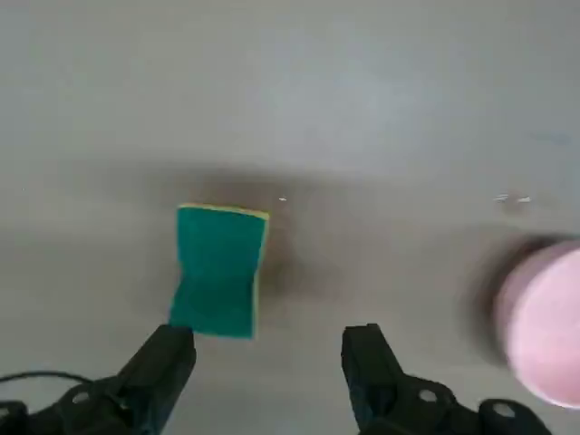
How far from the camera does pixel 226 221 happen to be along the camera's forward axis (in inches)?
10.48

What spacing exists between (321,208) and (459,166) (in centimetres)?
11.8

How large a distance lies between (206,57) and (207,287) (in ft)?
0.584

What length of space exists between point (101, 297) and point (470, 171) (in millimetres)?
334

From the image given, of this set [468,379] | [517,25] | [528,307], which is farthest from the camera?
[468,379]

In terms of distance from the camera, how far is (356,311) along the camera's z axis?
1.023 feet

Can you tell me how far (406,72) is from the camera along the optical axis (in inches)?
10.56

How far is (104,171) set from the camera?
0.286 metres

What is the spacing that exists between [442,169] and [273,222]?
0.145 m

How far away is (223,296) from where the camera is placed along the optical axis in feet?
0.910

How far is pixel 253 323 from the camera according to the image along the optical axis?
281 millimetres

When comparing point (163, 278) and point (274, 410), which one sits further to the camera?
point (274, 410)

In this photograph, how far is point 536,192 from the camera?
0.946 feet

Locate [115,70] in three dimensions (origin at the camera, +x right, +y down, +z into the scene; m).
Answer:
(-0.137, -0.117, 0.268)

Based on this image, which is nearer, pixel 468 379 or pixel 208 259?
pixel 208 259

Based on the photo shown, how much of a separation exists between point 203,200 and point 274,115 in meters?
0.090

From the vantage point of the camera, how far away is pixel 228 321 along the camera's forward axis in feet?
0.915

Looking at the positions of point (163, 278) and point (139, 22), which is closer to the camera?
point (139, 22)

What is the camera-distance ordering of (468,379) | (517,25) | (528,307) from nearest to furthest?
(517,25), (528,307), (468,379)

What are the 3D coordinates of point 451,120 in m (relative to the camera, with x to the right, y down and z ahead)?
(0.126, -0.080, 0.276)

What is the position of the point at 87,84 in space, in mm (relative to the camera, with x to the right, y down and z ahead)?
(-160, -107, 271)

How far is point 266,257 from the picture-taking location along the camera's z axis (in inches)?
11.85

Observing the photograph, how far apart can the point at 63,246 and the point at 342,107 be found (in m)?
0.262
